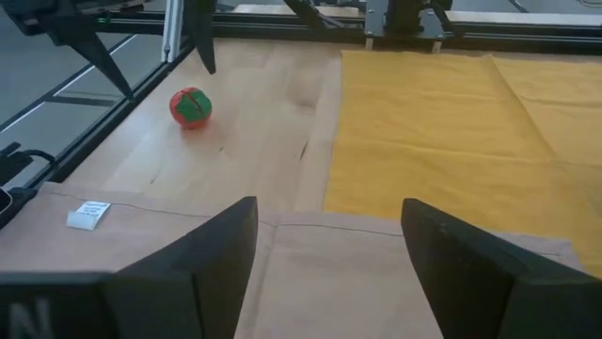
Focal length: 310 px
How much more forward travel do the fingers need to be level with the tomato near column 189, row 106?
23.5 cm
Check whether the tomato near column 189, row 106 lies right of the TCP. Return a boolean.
false
